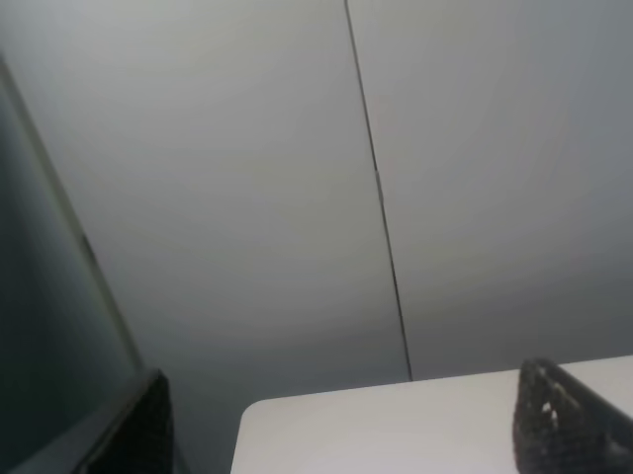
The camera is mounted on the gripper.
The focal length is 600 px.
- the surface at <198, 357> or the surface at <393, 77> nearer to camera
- The surface at <393, 77>
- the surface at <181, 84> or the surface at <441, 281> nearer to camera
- The surface at <181, 84>
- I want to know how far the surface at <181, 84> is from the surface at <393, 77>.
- 273 millimetres
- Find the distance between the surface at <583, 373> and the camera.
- 808 millimetres
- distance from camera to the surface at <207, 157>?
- 832 millimetres
